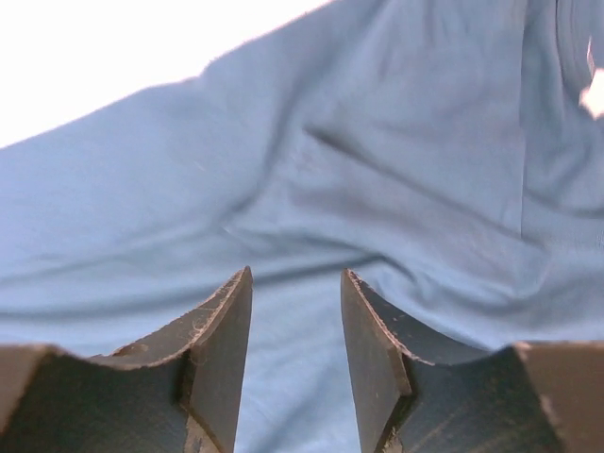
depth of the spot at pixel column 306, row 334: 275 millimeters
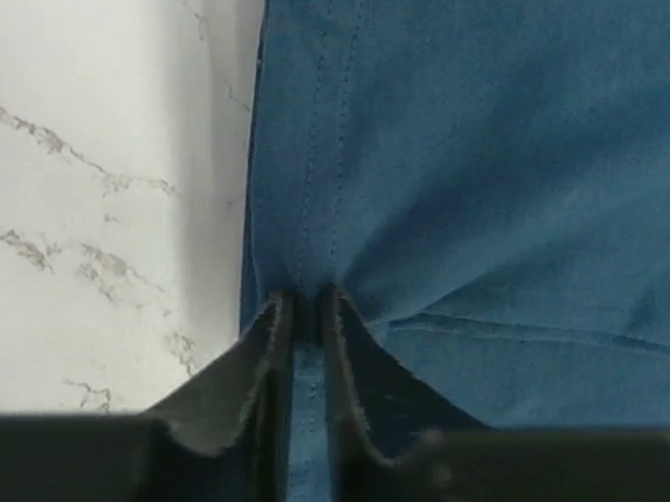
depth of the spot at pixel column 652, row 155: 144 millimeters
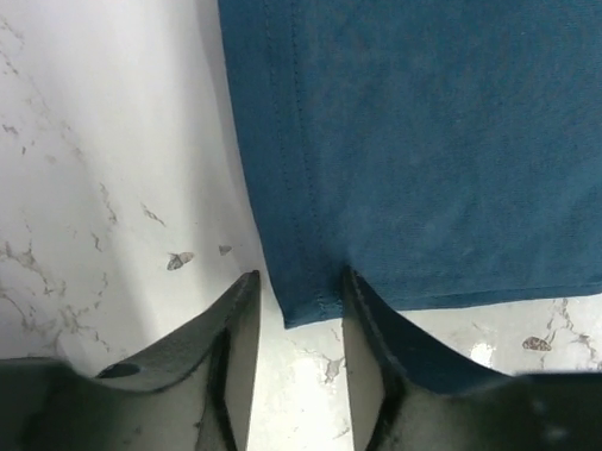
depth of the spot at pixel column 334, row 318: 159 millimeters
